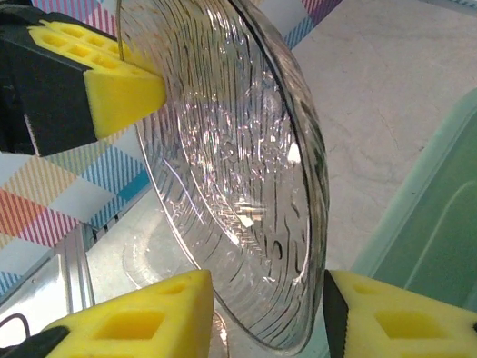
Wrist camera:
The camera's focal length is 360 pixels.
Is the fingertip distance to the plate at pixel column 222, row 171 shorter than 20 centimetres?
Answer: yes
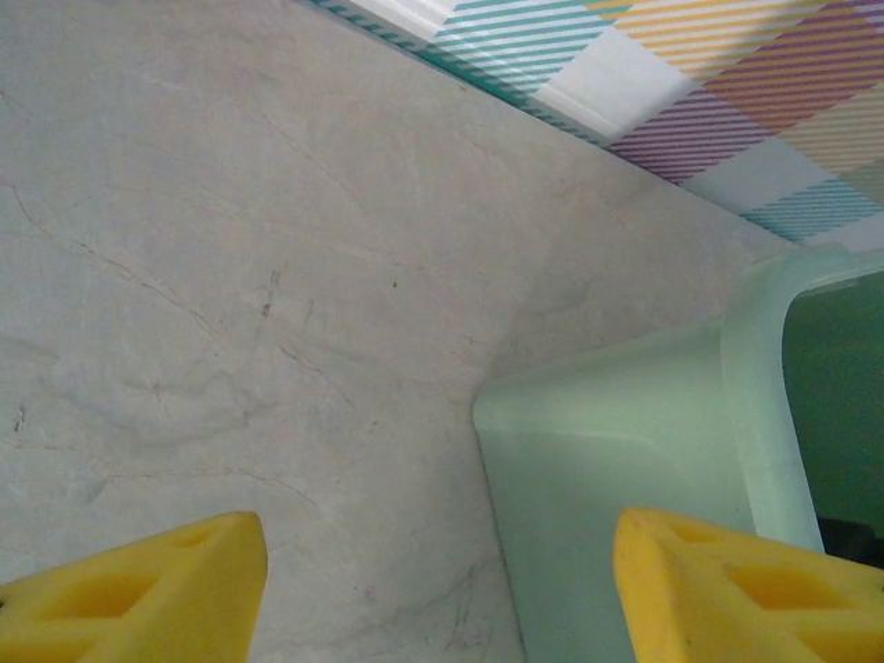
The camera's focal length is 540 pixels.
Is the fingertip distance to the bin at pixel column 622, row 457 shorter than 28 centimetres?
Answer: yes
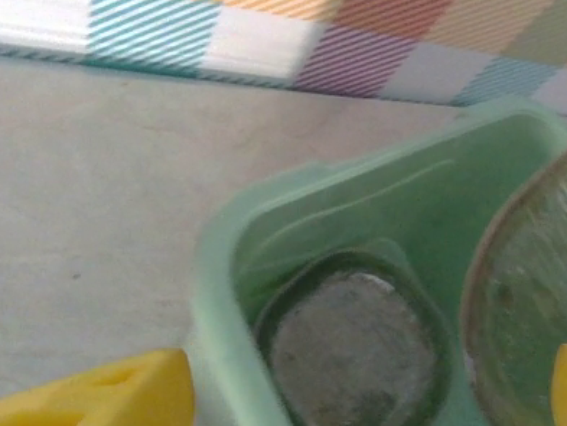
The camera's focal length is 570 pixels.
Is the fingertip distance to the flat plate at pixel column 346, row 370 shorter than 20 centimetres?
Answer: no
